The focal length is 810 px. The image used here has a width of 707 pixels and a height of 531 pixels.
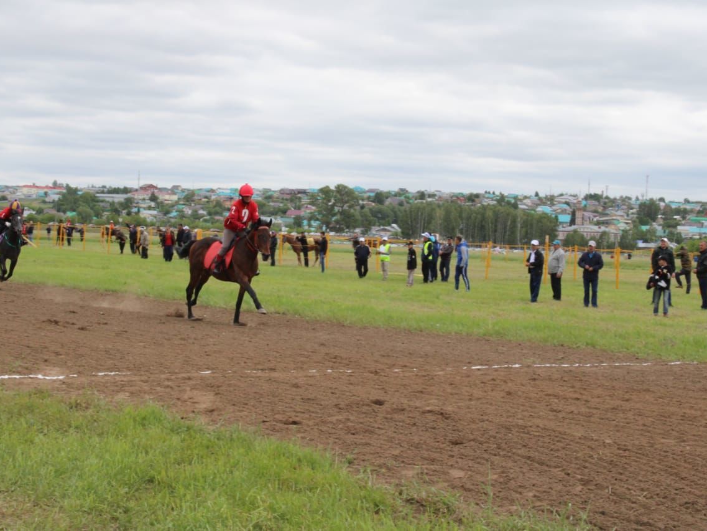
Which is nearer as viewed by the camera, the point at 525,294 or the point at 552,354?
the point at 552,354

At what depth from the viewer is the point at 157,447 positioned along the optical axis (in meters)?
6.66

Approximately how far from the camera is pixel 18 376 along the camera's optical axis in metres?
9.61

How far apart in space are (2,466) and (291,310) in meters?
13.1

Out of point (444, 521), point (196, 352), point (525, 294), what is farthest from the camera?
point (525, 294)

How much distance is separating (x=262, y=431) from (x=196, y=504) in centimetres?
188

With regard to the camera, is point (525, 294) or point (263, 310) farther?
point (525, 294)

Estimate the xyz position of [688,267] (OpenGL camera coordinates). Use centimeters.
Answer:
(1251, -9, -3040)

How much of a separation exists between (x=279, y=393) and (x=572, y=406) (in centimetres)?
324

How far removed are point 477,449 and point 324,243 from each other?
32.1 meters

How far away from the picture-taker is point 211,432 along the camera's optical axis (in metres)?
7.23

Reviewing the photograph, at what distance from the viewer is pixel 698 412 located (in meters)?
8.87

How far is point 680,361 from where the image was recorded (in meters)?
13.5

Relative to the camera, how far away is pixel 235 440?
701cm

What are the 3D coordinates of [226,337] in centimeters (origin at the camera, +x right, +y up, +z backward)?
(-222, -126, -1421)

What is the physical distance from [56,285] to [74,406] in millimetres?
17268

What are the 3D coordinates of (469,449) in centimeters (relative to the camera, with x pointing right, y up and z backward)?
(100, -159, -700)

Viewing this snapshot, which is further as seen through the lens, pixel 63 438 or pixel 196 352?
pixel 196 352

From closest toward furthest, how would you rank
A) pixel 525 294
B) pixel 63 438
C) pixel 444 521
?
pixel 444 521 → pixel 63 438 → pixel 525 294

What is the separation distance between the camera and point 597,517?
5.55 metres

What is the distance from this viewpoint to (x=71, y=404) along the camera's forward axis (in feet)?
26.6

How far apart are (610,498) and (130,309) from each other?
1489 cm

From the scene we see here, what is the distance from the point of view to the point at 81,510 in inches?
220
